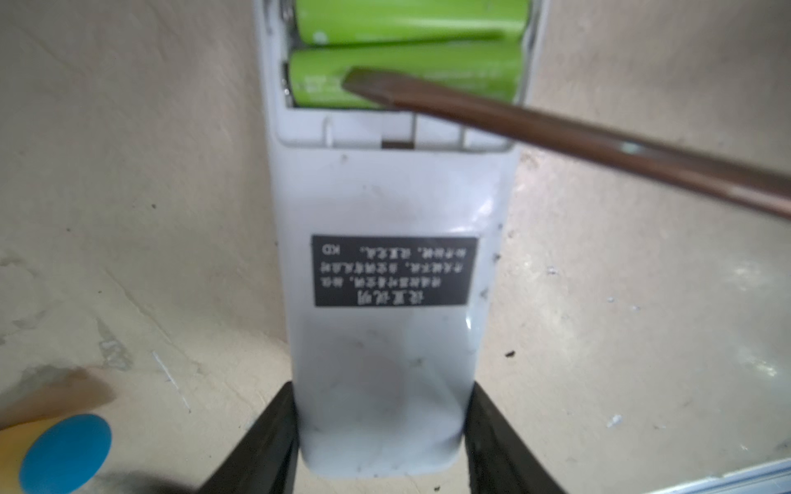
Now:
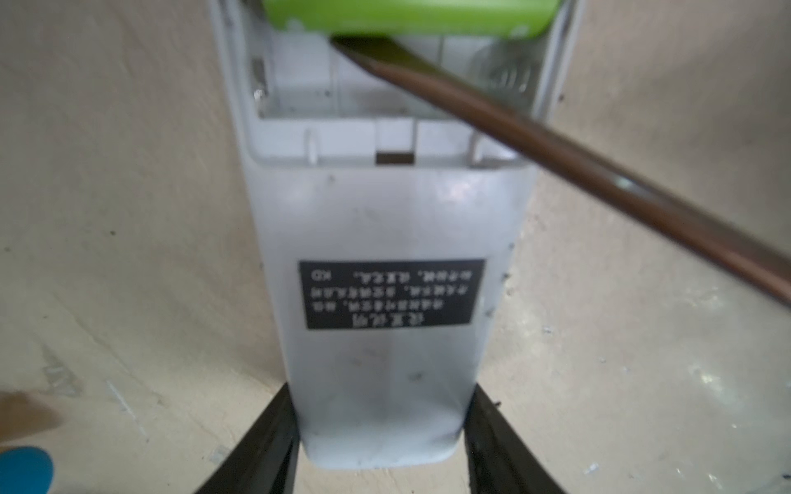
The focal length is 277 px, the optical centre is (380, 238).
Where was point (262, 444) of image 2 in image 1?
on the gripper
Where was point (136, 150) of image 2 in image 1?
[171, 126]
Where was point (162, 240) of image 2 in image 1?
[195, 209]
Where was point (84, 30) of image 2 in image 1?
[126, 24]
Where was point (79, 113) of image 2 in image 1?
[123, 98]
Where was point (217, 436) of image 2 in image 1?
[251, 404]
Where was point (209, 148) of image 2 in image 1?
[231, 118]
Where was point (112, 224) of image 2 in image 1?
[153, 197]
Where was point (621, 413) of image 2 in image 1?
[637, 357]
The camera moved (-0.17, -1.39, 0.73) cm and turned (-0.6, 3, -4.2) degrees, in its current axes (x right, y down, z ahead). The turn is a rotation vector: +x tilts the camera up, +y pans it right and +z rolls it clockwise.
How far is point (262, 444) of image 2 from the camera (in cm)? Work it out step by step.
Match in image 1: it moves with the camera, so can't triangulate
Depth ~ 6.8 cm
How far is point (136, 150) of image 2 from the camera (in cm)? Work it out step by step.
Match in image 1: (171, 126)
Lens distortion: small
Without the rotation = (171, 126) rotated by (0.6, -3, 4.2) degrees = (156, 102)
Disparity in y = 102 - 150 = -48 px
Pixels from centre = 102 - 238 = -136 px
Depth = (focal length * move down - pixels from centre * move ahead) / disparity = (277 * (-1.39) - (-136) * 0.73) / (-48) = (-385.03 - (-99.28)) / (-48) = -285.75 / (-48) = 6.0 cm
